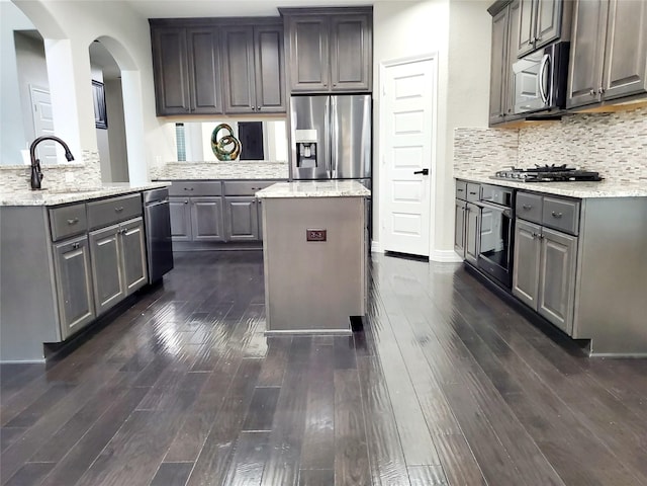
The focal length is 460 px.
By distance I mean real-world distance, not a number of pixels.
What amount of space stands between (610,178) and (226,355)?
2.77 m

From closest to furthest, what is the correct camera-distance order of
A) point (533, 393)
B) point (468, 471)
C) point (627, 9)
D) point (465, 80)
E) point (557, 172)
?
1. point (468, 471)
2. point (533, 393)
3. point (627, 9)
4. point (557, 172)
5. point (465, 80)

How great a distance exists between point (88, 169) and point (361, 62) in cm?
307

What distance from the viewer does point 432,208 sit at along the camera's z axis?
475 cm

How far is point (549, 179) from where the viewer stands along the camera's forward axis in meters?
3.15

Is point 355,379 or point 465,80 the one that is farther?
point 465,80

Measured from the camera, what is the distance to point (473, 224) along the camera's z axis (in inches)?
160

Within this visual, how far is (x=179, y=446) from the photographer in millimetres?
1740

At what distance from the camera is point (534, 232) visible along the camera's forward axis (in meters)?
2.86

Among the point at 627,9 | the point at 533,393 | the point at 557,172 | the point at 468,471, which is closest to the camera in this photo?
the point at 468,471

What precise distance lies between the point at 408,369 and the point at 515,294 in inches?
49.1

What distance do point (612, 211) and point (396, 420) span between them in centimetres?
155

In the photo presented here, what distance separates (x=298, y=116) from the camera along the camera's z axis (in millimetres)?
5121

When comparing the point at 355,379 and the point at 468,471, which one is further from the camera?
the point at 355,379

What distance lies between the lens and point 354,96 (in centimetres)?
505

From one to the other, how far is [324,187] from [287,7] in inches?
111

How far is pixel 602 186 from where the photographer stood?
264 centimetres

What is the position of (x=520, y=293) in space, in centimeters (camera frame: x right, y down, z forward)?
(133, 34, 308)

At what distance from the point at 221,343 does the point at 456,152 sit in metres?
3.11

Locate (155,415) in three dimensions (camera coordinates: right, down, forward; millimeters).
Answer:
(-723, 740, 1955)

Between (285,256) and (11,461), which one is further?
(285,256)

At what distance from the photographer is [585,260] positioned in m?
2.37

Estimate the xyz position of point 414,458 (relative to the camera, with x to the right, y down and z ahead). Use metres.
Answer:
(0.33, 0.78, 1.65)
